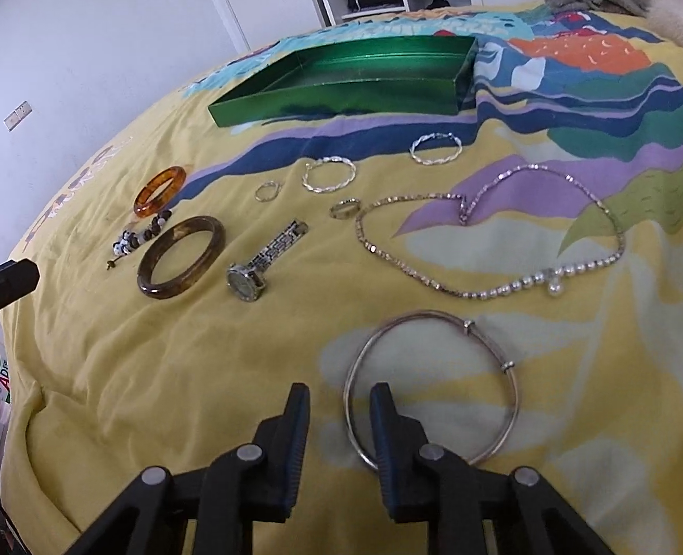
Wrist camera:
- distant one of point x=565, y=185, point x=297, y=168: point x=297, y=168
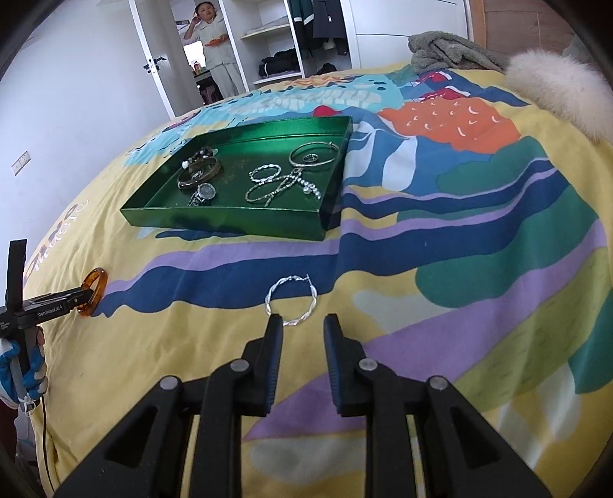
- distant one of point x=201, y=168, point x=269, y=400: point x=201, y=168
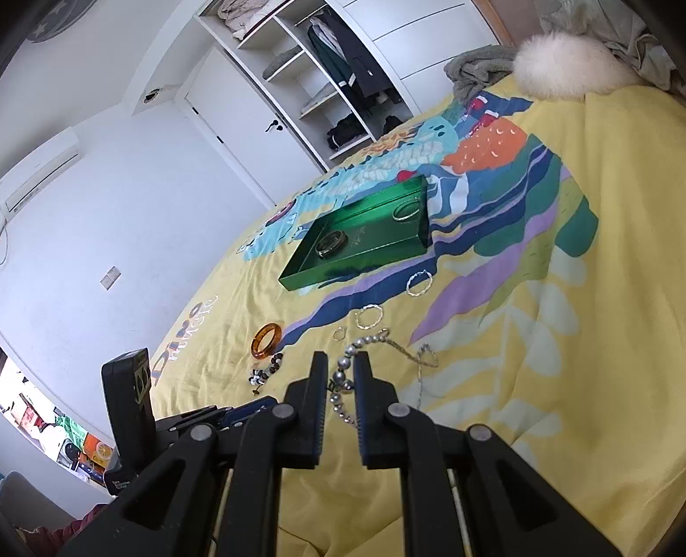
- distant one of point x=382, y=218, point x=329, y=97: point x=329, y=97
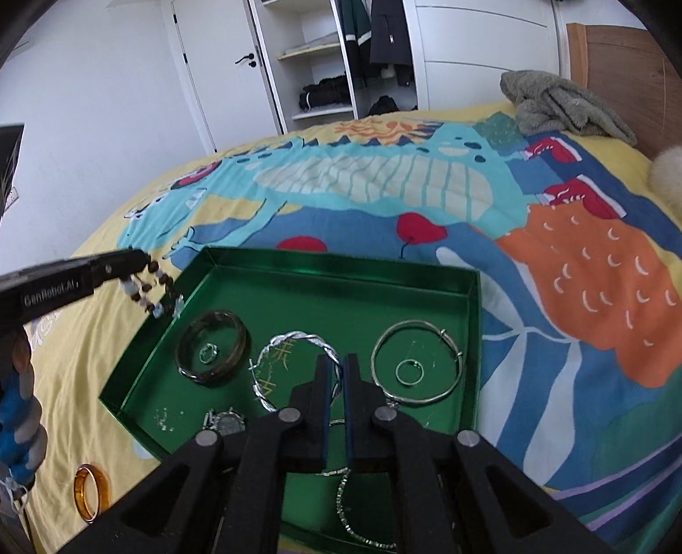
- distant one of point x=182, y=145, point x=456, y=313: point x=182, y=145
